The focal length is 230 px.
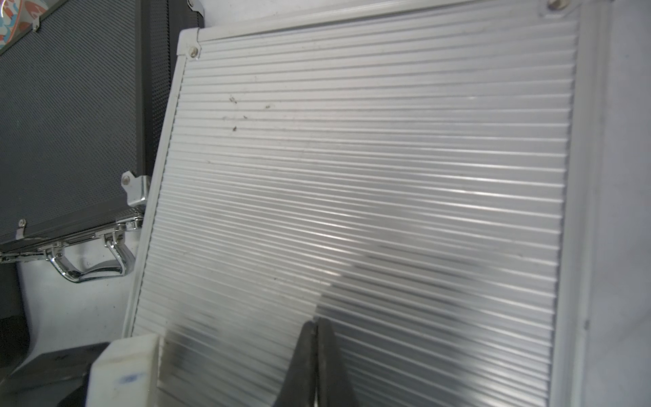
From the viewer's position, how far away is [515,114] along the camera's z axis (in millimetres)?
85

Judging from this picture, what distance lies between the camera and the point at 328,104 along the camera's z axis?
11.1cm

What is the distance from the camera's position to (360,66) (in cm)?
10.8

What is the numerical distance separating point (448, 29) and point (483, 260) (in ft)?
0.29

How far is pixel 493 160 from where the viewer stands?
0.09 metres

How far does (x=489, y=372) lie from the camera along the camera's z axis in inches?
3.14

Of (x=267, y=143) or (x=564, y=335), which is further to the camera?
(x=267, y=143)

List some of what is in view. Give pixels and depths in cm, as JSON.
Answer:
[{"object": "small silver case", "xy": [352, 159], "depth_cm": 10.4}]

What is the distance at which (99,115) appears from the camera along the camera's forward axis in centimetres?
17.1

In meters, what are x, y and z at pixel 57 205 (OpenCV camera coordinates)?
(-0.203, 0.002, 0.176)

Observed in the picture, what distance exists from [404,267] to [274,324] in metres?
0.07

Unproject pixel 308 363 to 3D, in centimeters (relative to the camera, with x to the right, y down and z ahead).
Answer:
(-0.3, 4.6, 7.0)

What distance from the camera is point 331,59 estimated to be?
0.11 metres

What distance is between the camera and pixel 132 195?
14.6cm

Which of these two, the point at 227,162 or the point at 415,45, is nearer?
the point at 415,45

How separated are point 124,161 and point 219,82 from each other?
86 mm

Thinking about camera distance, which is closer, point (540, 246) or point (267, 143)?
point (540, 246)
